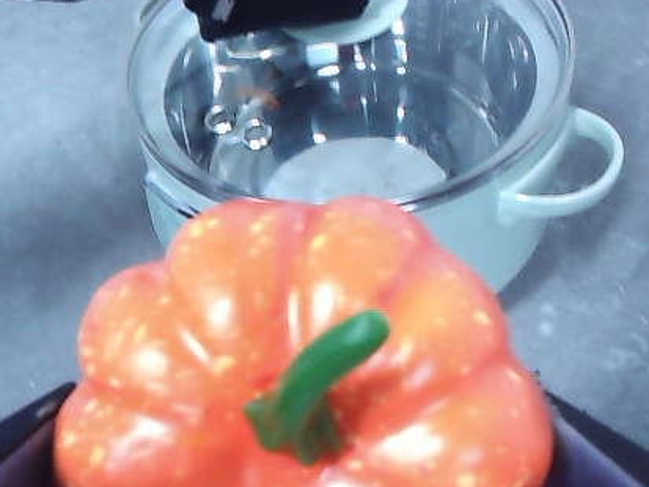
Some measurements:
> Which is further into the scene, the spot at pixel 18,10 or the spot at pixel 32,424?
the spot at pixel 18,10
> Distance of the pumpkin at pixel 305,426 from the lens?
about 82 millimeters
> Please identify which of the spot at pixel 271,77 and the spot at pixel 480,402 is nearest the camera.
the spot at pixel 480,402
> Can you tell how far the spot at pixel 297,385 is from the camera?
about 79 millimeters
